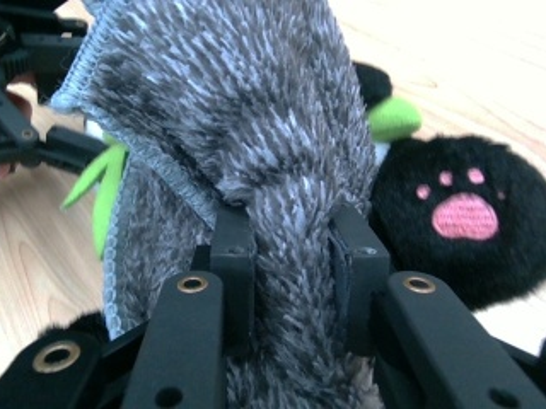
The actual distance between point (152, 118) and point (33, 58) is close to seventeen centimetres.
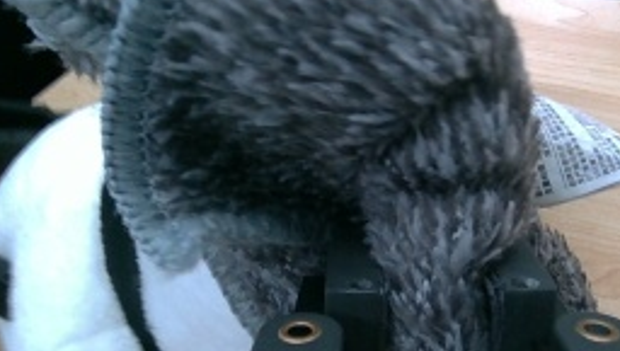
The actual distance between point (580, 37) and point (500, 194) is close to twenty-six centimetres.
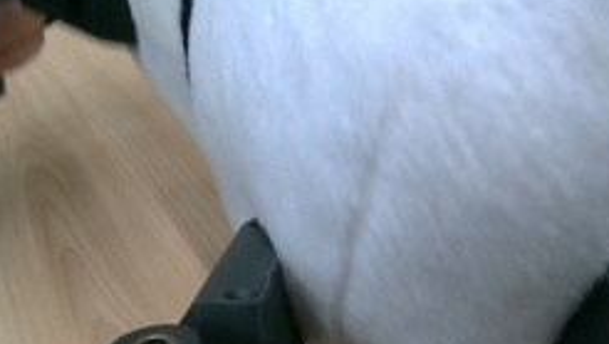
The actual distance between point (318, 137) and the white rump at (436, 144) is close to two centimetres.
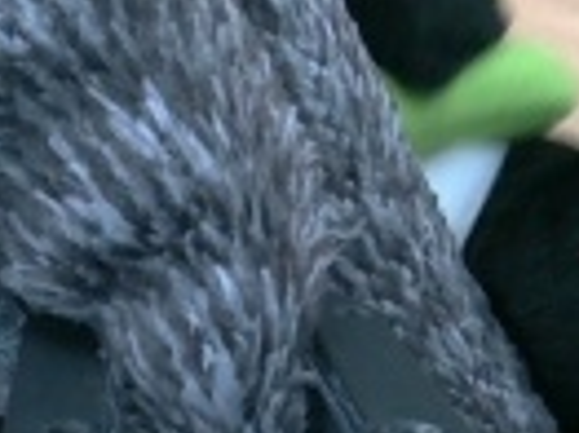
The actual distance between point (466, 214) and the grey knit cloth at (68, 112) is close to six centimetres.
